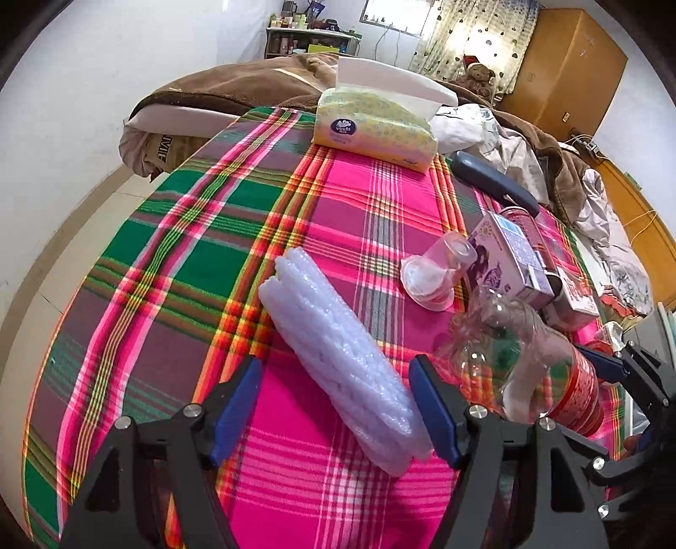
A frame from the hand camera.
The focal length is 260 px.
Ignore everything else; how wide is the white foam roll at column 338, row 362 (cm)? Roughly is fine. Spell it out.
Answer: three centimetres
hey which is further back, the cloth at column 177, row 262 or the white foam roll at column 338, row 362
Answer: the cloth
Looking at this photo, what's the depth of the purple carton at column 511, row 257 (cm)? Roughly is fine. Spell it out.
Answer: thirteen centimetres
